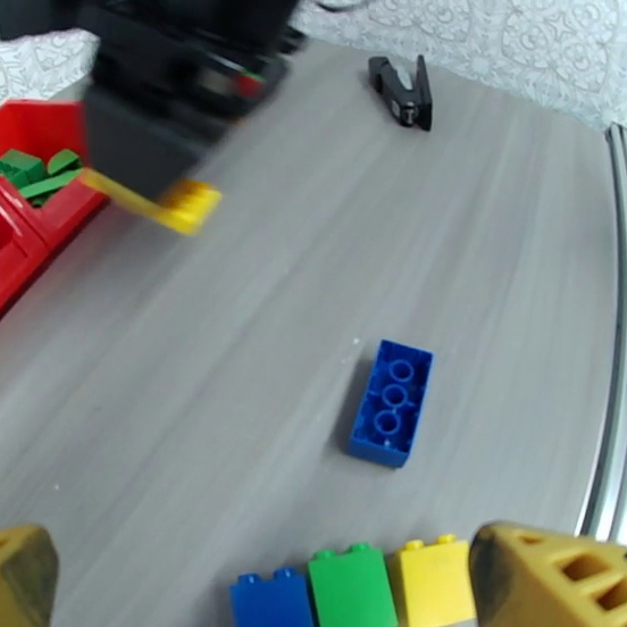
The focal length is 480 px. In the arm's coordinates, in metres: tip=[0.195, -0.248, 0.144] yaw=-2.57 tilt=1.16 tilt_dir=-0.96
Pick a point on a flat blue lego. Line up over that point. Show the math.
Flat blue lego: at (390, 403)
Spot straight below the gripper: (275, 608)
Error right in the image ≈ 0.061 m
Error up in the image ≈ 0.101 m
Image right, in the arm's axes = (cos(yaw), sin(yaw)) = (cos(-2.57), sin(-2.57)) = (-0.841, -0.541)
Image up, in the arm's axes = (-sin(yaw), cos(yaw)) = (0.541, -0.841)
Move = error right × image right + error up × image up = 0.061 × (-0.841, -0.541) + 0.101 × (0.541, -0.841) = (0.003, -0.118) m
Goal = tip + move = (0.195, -0.248) + (0.003, -0.118) = (0.198, -0.366) m
Distance to move = √(0.003² + (-0.118)²) = 0.118 m
Already lined up (within 0.02 m)? 0.118 ≥ 0.02, so no
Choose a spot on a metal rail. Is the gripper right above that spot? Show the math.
Metal rail: at (625, 341)
Spot straight below the gripper: (275, 608)
Error right in the image ≈ 0.265 m
Error up in the image ≈ 0.142 m
Image right, in the arm's axes = (cos(yaw), sin(yaw)) = (cos(-2.57), sin(-2.57)) = (-0.841, -0.541)
Image up, in the arm's axes = (-sin(yaw), cos(yaw)) = (0.541, -0.841)
Move = error right × image right + error up × image up = 0.265 × (-0.841, -0.541) + 0.142 × (0.541, -0.841) = (-0.146, -0.263) m
Goal = tip + move = (0.195, -0.248) + (-0.146, -0.263) = (0.049, -0.511) m
Distance to move = √((-0.146)² + (-0.263)²) = 0.301 m
Lined up (within 0.02 m)? 0.301 ≥ 0.02, so no
